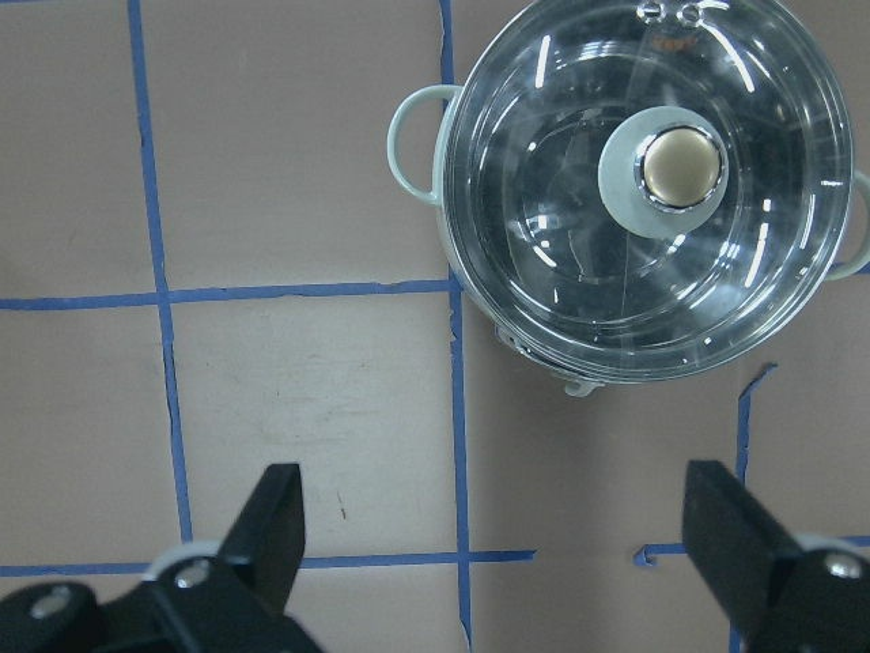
Euclidean distance to the lid near <647, 166> from fingertips: 8.3 inches
